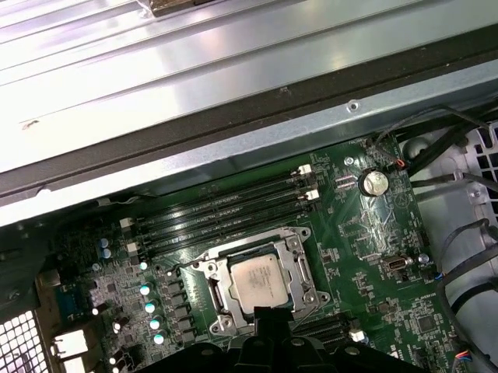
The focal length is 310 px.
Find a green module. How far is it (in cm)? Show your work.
Location: (180, 264)
Edges: (104, 333), (429, 248)
Span in the image = √((429 - 104)² + (333 - 248)²) = 336 px
Real span ≈ 28.1 cm
Distance from the camera = focal length × real span / span in the image = 310 × 28.1 / 336 = 25.9 cm
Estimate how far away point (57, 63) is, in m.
0.285
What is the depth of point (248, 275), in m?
0.247
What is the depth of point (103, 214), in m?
0.261
